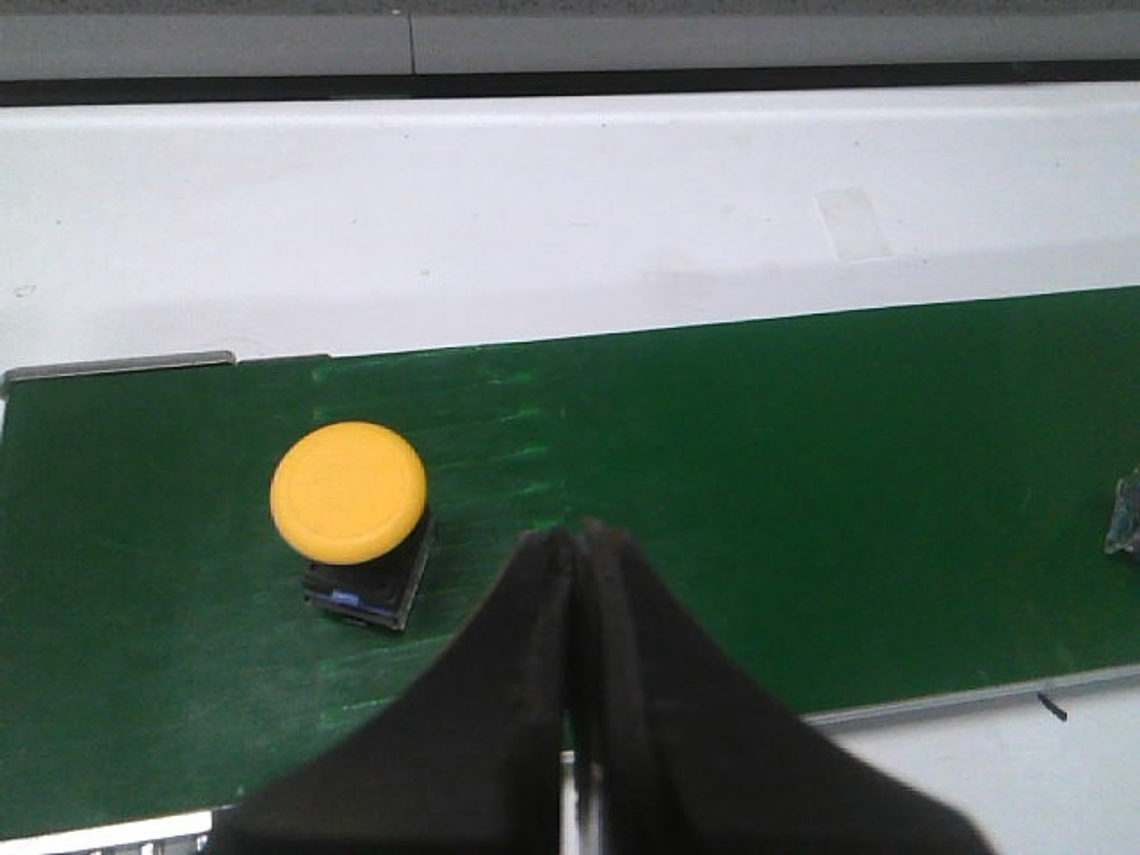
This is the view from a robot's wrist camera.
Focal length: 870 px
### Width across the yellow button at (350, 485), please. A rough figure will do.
In reality, the yellow button at (350, 485) is 39 mm wide.

